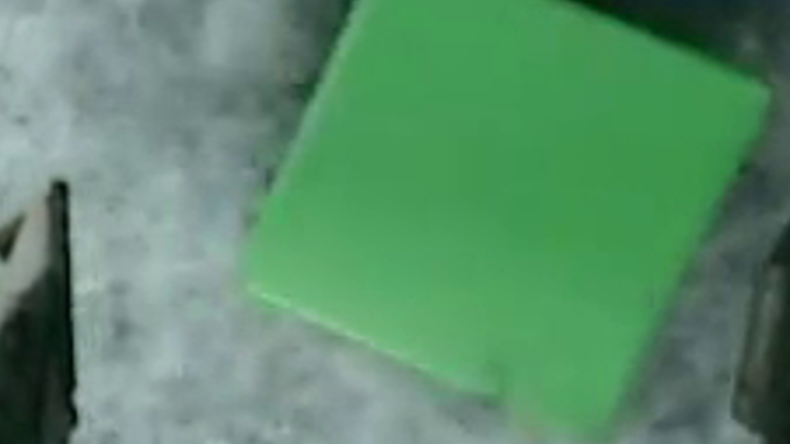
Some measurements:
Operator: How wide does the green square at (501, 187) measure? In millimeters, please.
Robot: 35 mm
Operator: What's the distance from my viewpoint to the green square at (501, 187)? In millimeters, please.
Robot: 137 mm
